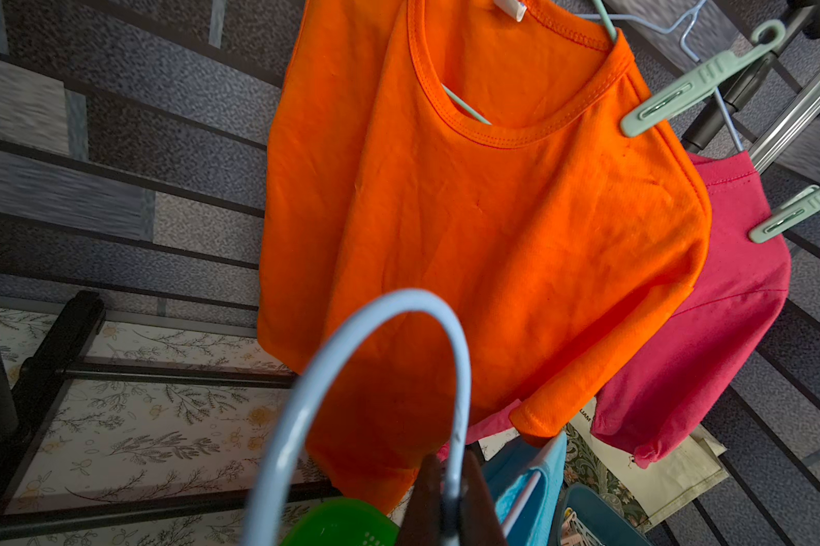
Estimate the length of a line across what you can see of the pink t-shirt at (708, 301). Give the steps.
Real size ≈ 27.2 cm
Endpoints: (644, 467), (758, 174)
Apparent size = √((758 − 644)² + (467 − 174)²) = 314 px
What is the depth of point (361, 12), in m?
0.314
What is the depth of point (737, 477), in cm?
61.7
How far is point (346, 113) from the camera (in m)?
0.362
